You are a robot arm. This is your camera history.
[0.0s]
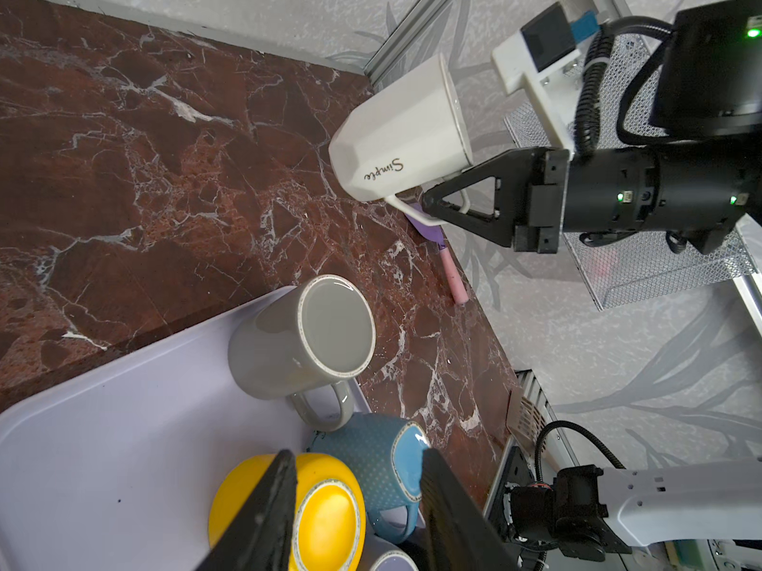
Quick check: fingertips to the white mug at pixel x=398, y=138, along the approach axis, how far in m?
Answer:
0.205 meters
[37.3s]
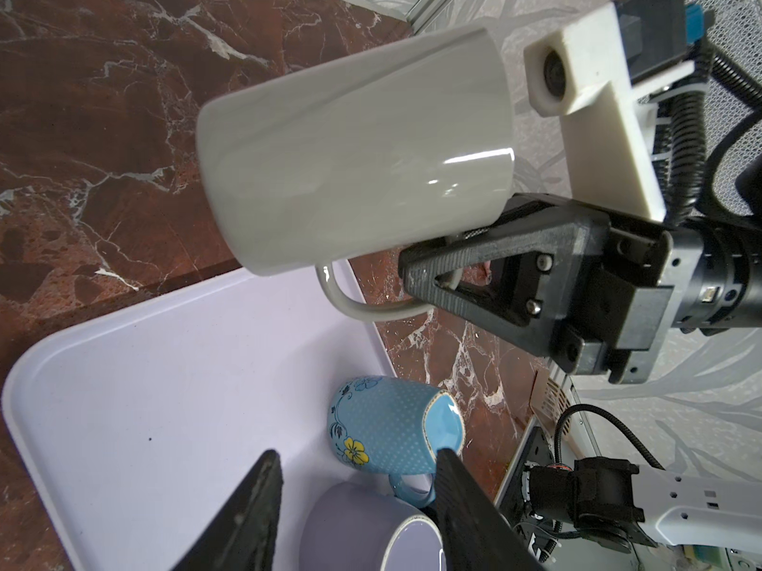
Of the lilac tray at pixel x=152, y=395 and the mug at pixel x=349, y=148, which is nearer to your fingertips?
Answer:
The mug
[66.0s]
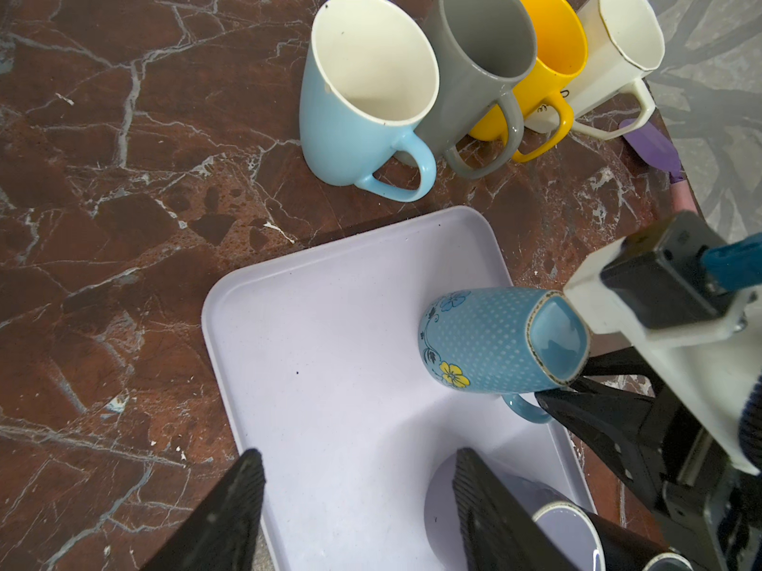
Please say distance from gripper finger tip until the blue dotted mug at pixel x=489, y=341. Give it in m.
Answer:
0.149 meters
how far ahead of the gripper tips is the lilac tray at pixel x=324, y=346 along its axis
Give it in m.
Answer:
0.146 meters
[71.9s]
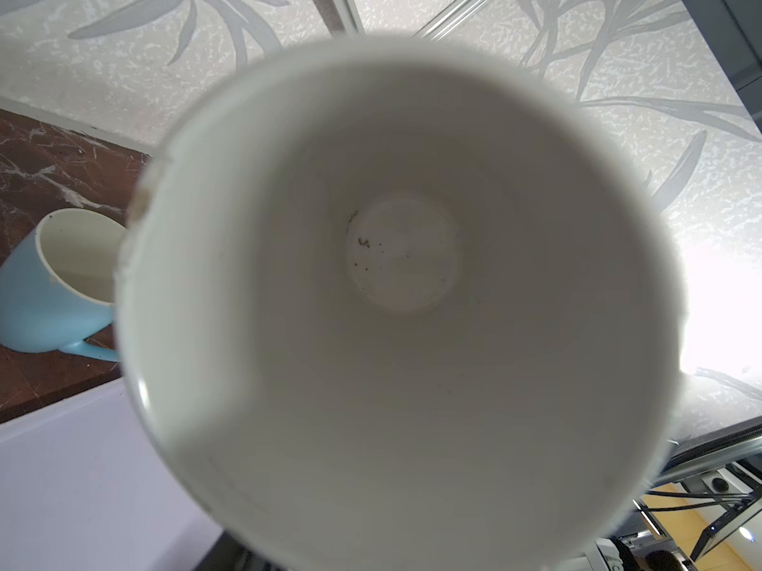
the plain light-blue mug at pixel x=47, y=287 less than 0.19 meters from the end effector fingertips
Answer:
No
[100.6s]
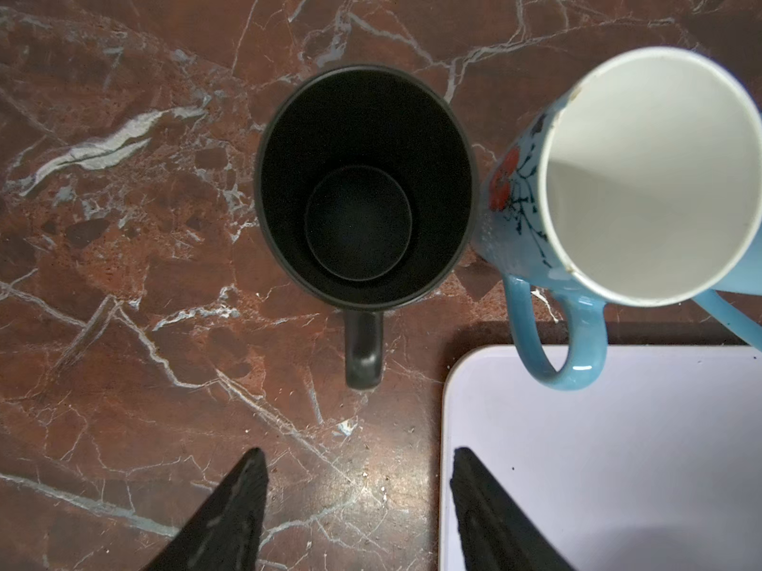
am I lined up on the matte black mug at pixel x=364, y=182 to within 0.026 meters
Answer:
No
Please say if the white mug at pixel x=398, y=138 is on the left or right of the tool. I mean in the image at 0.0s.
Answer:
Right
